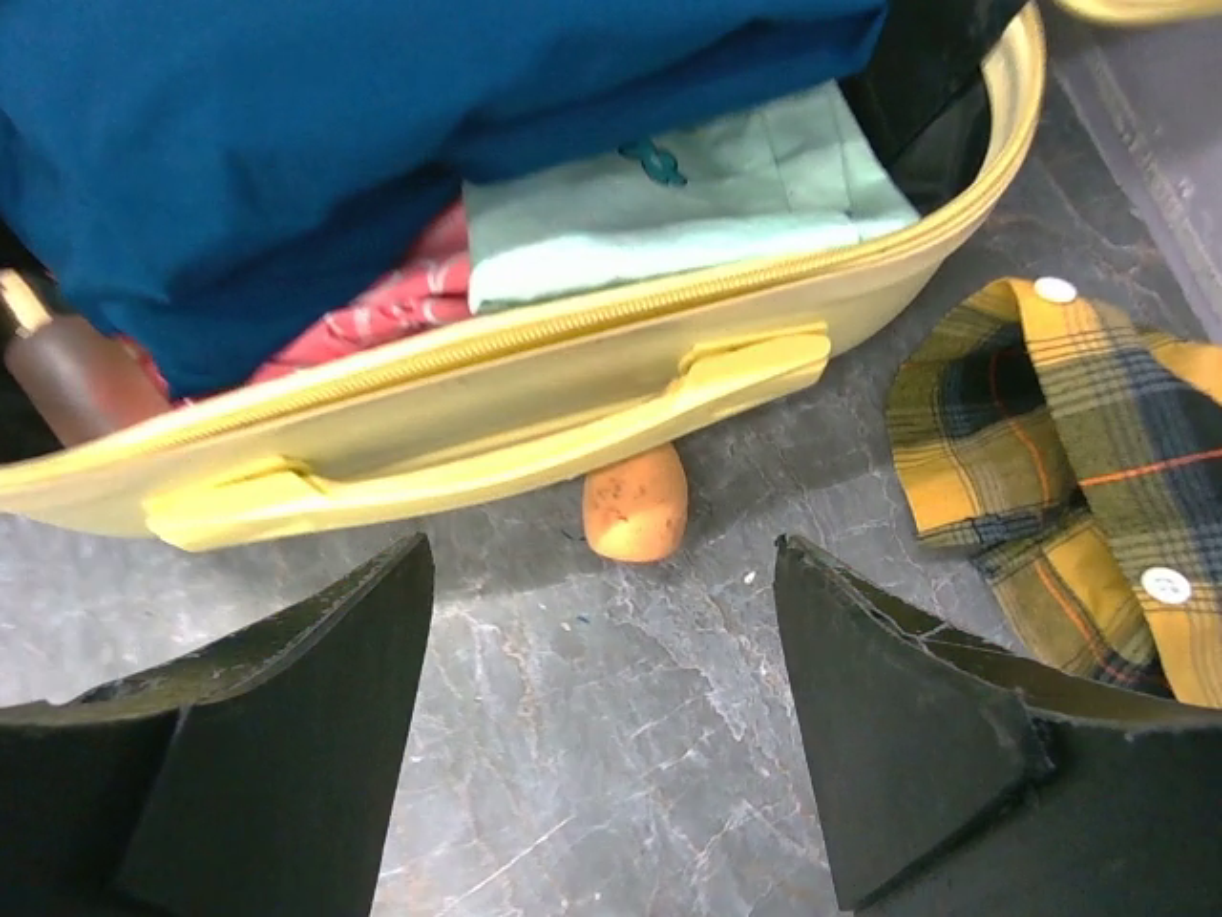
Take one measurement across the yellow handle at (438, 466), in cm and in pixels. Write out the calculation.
True size ≈ 21.1 cm
Endpoints: (159, 536), (821, 372)
Size in pixels = √((821 − 159)² + (536 − 372)²) = 682 px
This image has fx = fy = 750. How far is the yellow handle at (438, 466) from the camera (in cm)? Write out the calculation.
Distance from the camera = focal length × true size ÷ size in pixels = 750 × 21.1 ÷ 682 = 23.2 cm
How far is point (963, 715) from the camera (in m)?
0.070
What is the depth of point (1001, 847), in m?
0.065
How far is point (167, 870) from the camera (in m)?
0.063
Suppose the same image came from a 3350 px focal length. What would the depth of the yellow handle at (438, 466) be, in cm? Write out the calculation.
Distance from the camera = focal length × true size ÷ size in pixels = 3350 × 21.1 ÷ 682 = 103.6 cm
